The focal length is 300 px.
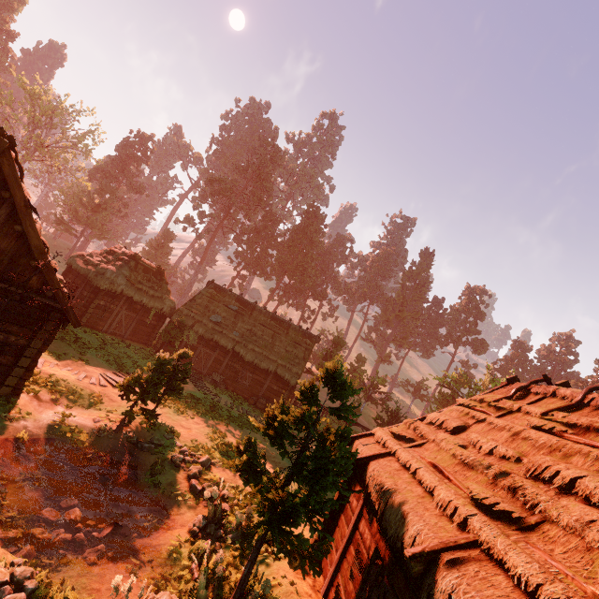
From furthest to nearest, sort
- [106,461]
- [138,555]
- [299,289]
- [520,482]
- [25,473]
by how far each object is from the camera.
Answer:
[299,289] → [106,461] → [25,473] → [138,555] → [520,482]

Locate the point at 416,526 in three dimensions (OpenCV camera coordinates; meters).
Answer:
(2.02, 3.90, 5.15)

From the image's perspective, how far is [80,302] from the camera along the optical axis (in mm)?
22047

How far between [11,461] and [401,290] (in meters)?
63.5

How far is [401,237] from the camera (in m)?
72.2

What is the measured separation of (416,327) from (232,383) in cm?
4711

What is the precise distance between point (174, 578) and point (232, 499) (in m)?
3.55

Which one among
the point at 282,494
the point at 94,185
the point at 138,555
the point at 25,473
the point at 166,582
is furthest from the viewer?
the point at 94,185

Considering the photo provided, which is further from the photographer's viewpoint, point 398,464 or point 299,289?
point 299,289

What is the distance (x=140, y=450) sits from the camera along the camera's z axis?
12086mm

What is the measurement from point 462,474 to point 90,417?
1345 cm

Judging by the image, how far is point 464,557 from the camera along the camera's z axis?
4.27 metres

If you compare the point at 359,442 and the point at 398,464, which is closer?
the point at 398,464

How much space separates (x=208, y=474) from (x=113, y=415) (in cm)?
496

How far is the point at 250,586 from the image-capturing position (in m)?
7.00

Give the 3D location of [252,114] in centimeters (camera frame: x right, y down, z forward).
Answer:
(-1194, -4671, 7569)

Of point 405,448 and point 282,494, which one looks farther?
point 405,448

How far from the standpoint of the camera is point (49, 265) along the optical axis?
10727 mm

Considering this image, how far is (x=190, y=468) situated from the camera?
1181 cm

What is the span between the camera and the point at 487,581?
379 centimetres

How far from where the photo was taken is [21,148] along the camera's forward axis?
4747cm

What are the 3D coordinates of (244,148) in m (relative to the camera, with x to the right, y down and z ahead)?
(-12.60, -34.79, 68.94)

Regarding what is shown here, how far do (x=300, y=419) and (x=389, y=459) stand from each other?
3.03 m
